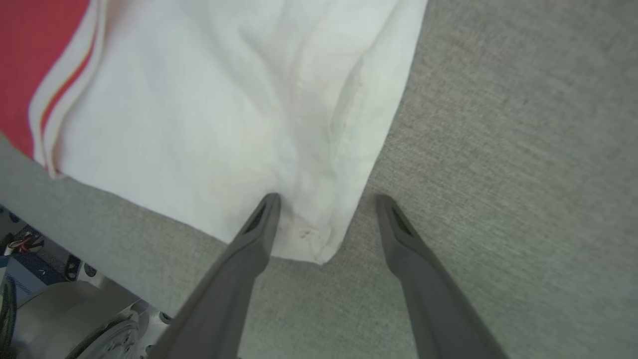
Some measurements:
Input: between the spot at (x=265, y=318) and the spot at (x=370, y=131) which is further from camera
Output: The spot at (x=265, y=318).
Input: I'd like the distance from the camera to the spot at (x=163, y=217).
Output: Depth: 111 mm.
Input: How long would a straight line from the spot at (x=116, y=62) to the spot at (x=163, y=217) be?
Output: About 69 mm, straight-line.
